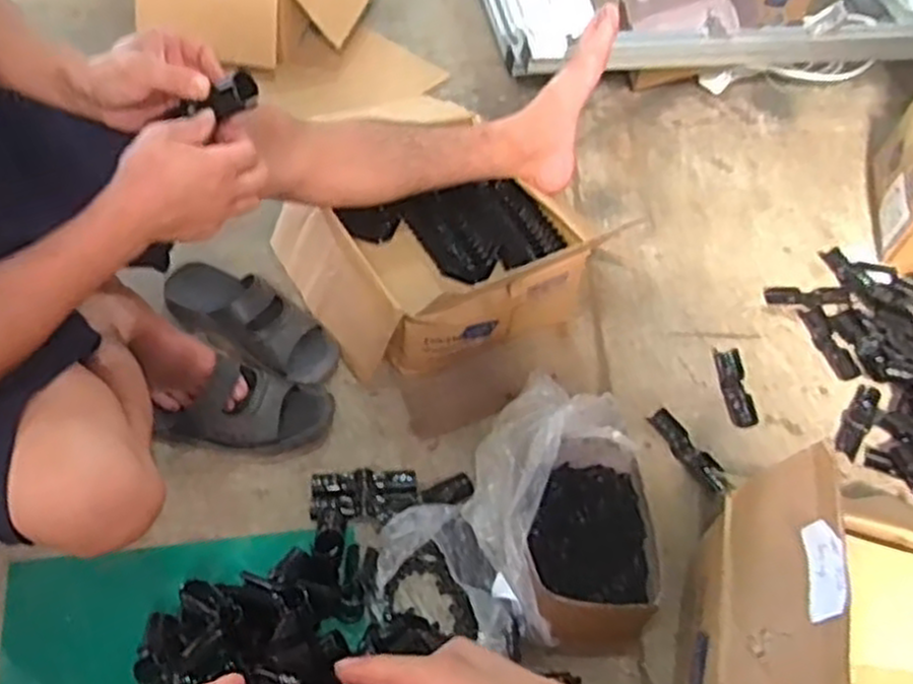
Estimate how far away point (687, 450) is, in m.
1.04
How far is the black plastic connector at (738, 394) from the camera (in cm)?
110.2
